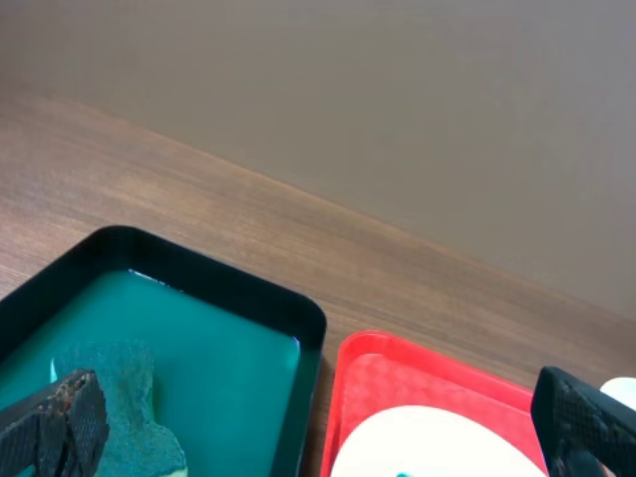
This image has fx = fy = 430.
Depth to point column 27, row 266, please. 12.7 inches
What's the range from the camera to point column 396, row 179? 24.3 inches
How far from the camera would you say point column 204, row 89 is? 23.3 inches
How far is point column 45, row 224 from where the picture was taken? 14.7 inches
